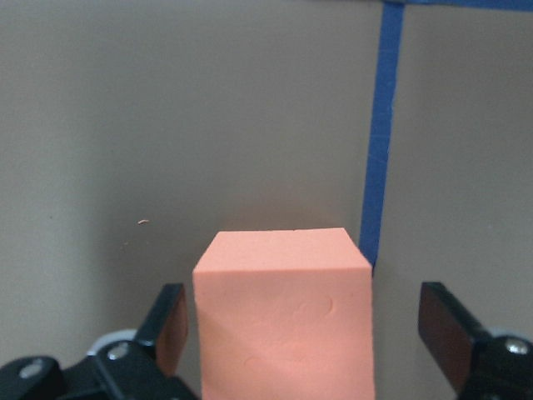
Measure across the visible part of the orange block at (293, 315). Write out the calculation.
Physical size ≈ 5.8 cm
Opposite edges: (198, 318), (371, 313)
Size in the image = √((371 − 198)² + (318 − 313)²) = 173 px
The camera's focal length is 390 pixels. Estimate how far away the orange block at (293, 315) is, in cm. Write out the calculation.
Depth = focal length × physical size ÷ size in the image = 390 × 5.8 ÷ 173 = 13.1 cm
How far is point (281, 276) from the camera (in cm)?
12.8
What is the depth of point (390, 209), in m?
0.192
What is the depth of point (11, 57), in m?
0.182
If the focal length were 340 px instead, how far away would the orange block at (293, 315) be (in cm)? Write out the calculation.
Depth = focal length × physical size ÷ size in the image = 340 × 5.8 ÷ 173 = 11.4 cm
